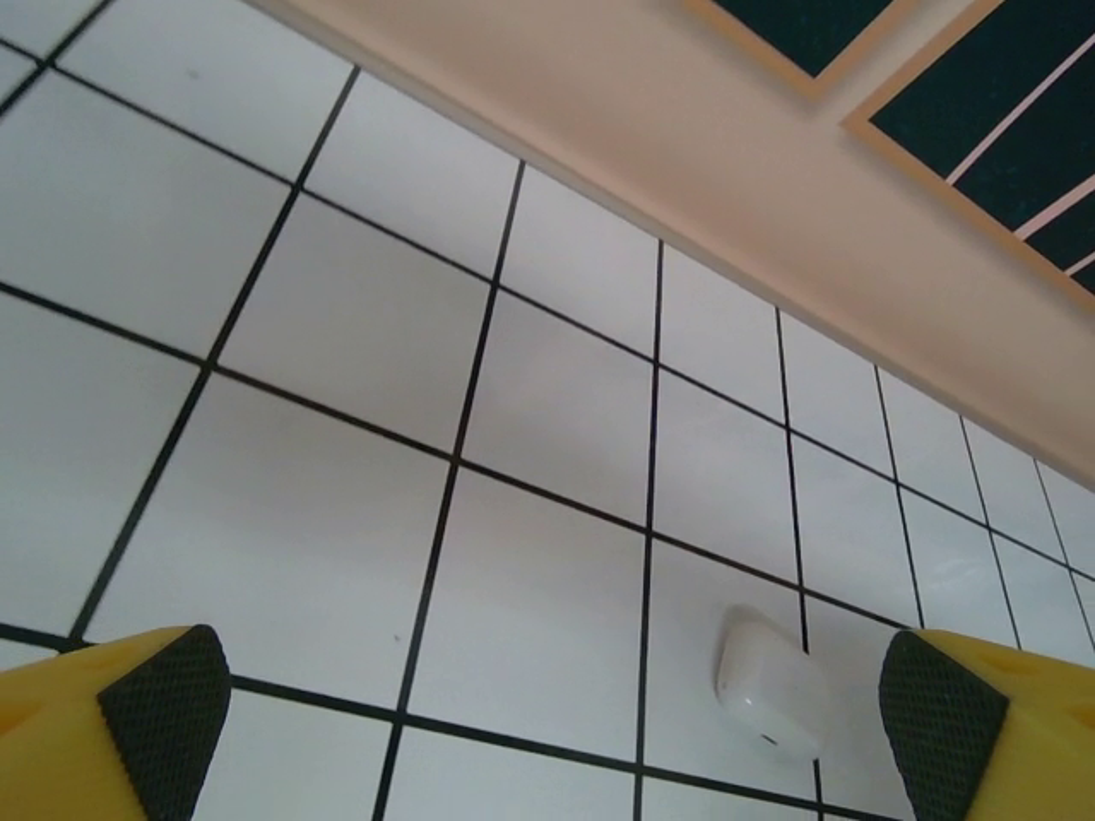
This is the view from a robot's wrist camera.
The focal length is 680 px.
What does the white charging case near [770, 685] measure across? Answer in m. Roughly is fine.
My estimate is 0.06m.
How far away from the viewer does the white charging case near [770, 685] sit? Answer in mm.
Its depth is about 288mm.
